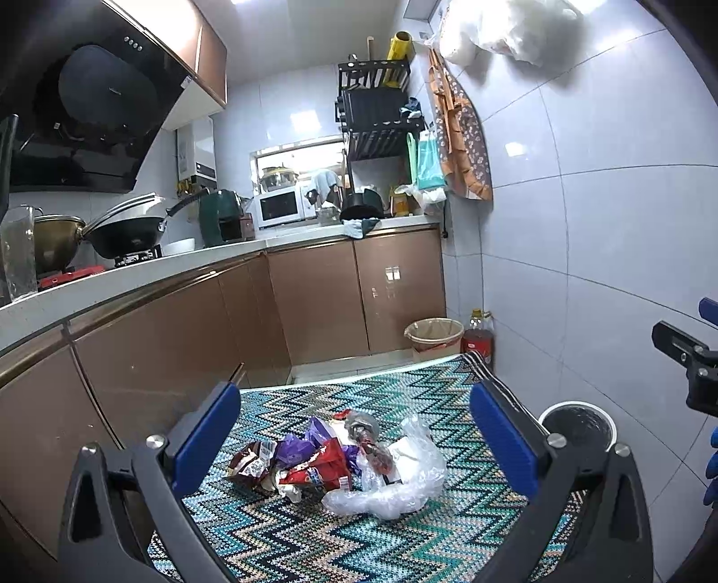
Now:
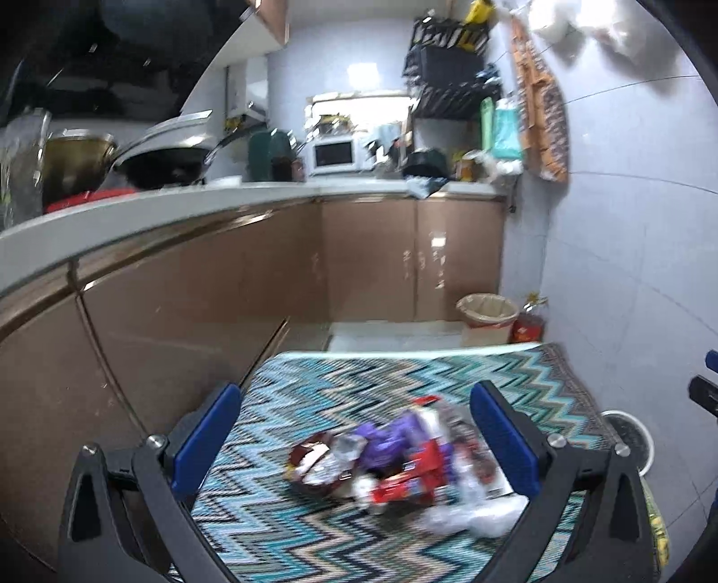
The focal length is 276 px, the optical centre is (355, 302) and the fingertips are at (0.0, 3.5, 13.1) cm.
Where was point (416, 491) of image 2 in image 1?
[316, 478]
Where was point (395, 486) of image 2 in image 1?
[295, 473]
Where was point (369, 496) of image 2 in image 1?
[281, 483]
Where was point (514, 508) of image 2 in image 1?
[403, 491]
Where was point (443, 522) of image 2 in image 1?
[342, 503]
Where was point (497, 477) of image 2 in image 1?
[394, 467]
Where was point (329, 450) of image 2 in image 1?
[257, 455]
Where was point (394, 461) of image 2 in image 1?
[303, 458]
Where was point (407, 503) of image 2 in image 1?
[313, 490]
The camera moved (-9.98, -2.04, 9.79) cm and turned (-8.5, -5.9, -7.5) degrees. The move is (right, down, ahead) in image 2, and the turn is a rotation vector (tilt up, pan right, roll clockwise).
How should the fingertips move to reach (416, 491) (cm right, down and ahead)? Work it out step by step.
In image 1: (316, 478)
Lens distortion: too large to triangulate
Depth by eye ≈ 21.5 cm
Right of the camera ≈ 5.9 cm
Down from the camera ≈ 18.2 cm
Offset = (right, down, depth) - fingertips = (5.9, 18.2, 21.5) - (0.0, 3.5, 13.1) = (5.9, 14.7, 8.4) cm
Would closing now pinch that exact spot? no
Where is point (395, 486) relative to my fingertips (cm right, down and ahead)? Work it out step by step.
In image 1: (295, 473)
Lens distortion: too large to triangulate
Depth by eye ≈ 21.3 cm
Right of the camera ≈ 3.7 cm
Down from the camera ≈ 17.1 cm
Offset = (right, down, depth) - fingertips = (3.7, 17.1, 21.3) - (0.0, 3.5, 13.1) = (3.7, 13.6, 8.2) cm
Would closing now pinch that exact spot? no
